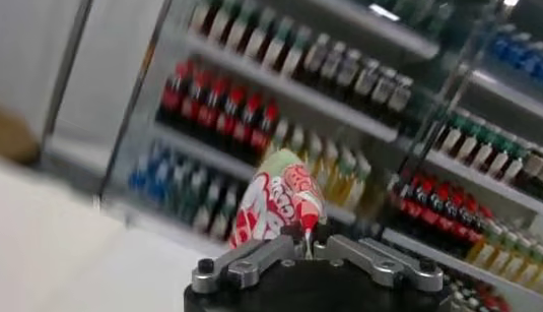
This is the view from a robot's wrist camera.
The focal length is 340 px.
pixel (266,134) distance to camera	1.249m
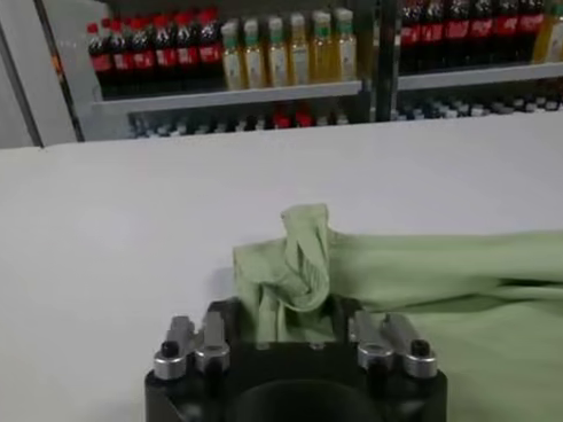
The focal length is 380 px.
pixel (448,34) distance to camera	1.166m
